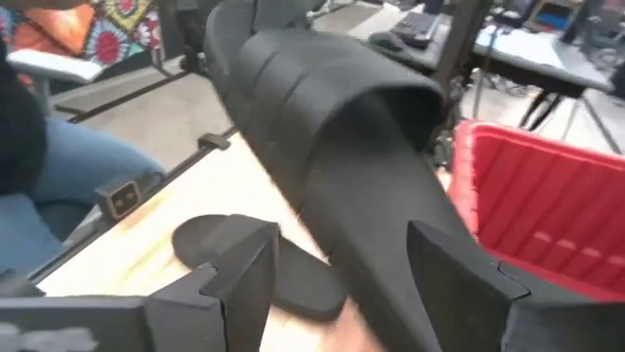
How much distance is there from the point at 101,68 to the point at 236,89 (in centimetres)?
95.5

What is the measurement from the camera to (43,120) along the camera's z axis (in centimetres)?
70.6

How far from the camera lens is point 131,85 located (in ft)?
7.829

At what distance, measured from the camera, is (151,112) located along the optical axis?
7.071 ft

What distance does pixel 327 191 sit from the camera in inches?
5.33

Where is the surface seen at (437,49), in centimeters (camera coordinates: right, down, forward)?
(43.4, -45.2, 111.0)

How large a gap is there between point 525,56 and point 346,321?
3.563 feet

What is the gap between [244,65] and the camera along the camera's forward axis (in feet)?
0.511

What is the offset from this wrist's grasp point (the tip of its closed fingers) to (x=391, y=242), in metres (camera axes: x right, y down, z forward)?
(0.022, 0.009, 0.024)

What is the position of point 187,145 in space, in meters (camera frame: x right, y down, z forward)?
(-0.779, -0.204, 1.956)

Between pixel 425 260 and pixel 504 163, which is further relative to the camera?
pixel 504 163

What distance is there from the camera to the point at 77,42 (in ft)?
6.650

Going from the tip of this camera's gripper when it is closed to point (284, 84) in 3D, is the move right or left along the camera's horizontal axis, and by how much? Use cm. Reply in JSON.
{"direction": "left", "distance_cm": 2.3}

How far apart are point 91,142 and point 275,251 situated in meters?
0.891

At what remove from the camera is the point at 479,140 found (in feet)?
1.335

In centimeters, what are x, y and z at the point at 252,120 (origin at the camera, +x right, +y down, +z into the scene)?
(-2.9, -2.7, 15.0)

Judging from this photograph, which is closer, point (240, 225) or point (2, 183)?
point (240, 225)

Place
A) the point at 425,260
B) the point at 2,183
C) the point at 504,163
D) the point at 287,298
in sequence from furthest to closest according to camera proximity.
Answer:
the point at 2,183 → the point at 504,163 → the point at 287,298 → the point at 425,260

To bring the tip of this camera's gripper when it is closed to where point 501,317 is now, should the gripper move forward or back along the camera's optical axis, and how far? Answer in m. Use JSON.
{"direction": "back", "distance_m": 0.048}

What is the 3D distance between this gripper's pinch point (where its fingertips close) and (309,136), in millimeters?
43

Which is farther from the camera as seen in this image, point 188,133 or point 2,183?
point 188,133

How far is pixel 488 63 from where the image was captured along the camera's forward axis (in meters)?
1.078

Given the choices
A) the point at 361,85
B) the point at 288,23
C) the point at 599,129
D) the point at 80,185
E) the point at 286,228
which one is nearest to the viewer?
the point at 361,85

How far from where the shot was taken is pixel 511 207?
45.2 cm

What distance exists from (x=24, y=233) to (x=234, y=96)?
0.746 m

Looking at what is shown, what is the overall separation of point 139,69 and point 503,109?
2.994 meters

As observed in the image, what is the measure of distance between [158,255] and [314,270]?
0.207m
